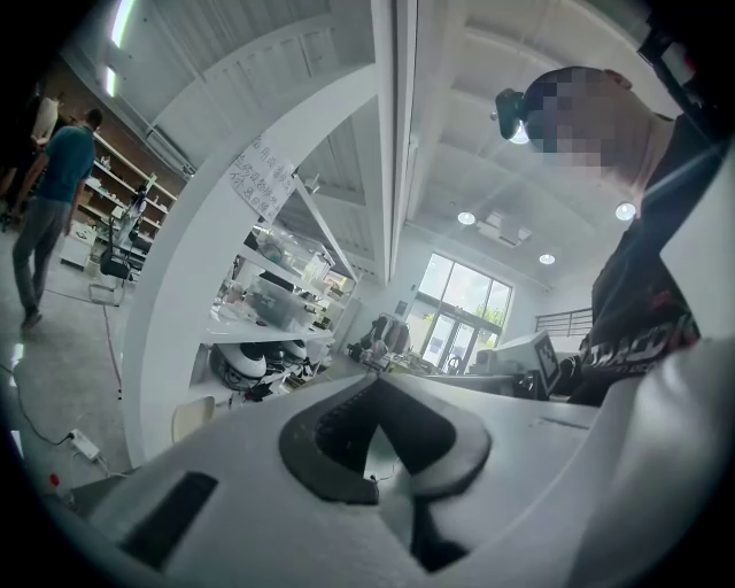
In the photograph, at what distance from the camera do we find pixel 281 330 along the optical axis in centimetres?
127.7

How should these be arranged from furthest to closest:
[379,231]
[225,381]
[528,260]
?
[528,260], [379,231], [225,381]

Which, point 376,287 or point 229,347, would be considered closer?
point 229,347

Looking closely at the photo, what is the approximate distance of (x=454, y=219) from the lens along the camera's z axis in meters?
5.475

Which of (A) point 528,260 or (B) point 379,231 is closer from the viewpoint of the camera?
(B) point 379,231

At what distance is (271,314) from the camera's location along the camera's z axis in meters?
1.283

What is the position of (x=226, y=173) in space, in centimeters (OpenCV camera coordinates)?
(-42.9, -34.9, 36.6)

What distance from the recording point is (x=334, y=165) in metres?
2.002

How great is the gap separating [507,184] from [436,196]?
209.8 centimetres

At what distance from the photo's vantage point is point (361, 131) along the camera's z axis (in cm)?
109.1

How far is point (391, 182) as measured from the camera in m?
1.913

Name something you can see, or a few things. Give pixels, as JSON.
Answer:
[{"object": "lid", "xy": [192, 417]}]

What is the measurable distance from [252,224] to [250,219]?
0.019 metres

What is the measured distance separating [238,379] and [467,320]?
6472 millimetres

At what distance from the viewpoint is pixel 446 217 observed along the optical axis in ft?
18.192

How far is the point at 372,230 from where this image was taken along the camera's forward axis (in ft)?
9.308

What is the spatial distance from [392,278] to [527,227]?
15.585ft

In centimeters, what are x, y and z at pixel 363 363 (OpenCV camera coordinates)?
(-20.8, 184.7, 423.9)
